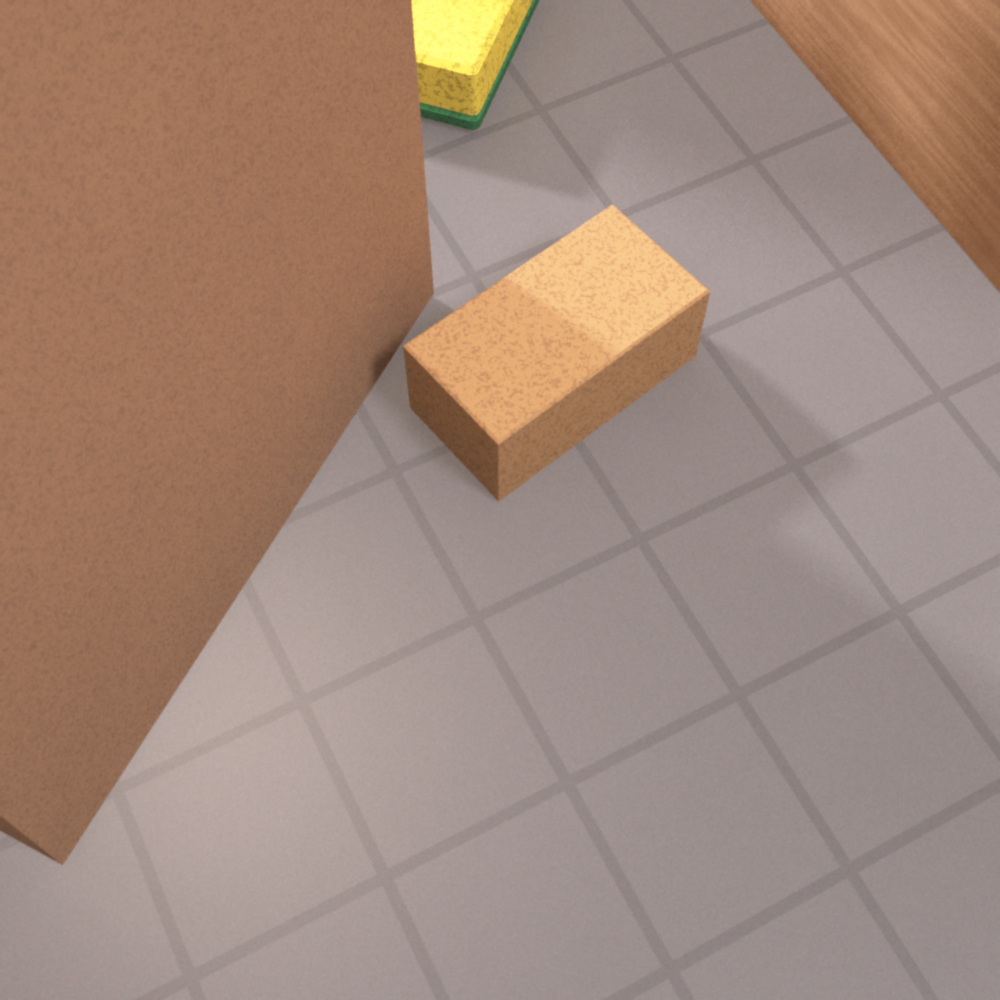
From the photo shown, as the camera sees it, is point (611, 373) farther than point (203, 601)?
Yes

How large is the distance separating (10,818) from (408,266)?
18.7 cm

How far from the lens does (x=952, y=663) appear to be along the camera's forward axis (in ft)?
1.213

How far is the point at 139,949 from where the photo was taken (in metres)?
0.335

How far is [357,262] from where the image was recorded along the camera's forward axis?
35.9 cm

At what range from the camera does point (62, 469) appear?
26.5cm

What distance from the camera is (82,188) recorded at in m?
0.233

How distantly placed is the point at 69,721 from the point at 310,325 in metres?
0.114

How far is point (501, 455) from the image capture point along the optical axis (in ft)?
1.214

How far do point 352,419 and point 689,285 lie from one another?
10.7 centimetres

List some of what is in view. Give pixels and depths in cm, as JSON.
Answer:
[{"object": "box", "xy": [554, 350], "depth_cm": 37.7}]

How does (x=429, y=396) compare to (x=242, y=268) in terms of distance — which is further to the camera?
(x=429, y=396)

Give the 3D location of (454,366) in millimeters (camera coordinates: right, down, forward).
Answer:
(-13, -37, 374)

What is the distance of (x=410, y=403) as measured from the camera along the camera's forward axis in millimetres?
405

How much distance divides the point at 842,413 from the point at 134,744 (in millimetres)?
225

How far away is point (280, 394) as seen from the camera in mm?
348

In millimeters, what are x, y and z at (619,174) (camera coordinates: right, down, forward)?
(40, -109, 451)

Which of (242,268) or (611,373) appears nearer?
(242,268)
